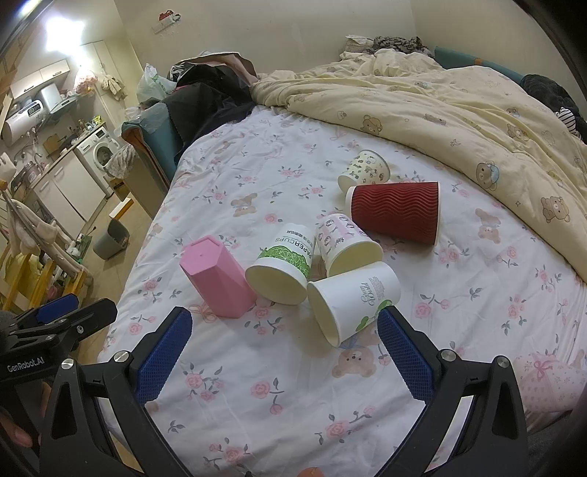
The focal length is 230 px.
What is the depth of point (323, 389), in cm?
18.9
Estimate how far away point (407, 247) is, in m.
0.275
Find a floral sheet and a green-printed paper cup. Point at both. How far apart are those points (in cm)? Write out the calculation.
Floral sheet: pixel (257, 393), depth ≈ 20.0 cm
Green-printed paper cup: pixel (278, 275), depth ≈ 23.4 cm
Difference in the image plane ≈ 12.7 cm
Depth difference = 23.4 - 20.0 = 3.4 cm
Distance = sqrt(difference in the image plane^2 + depth difference^2) = sqrt(12.7^2 + 3.4^2) = 13.1 cm
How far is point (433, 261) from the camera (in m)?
0.250
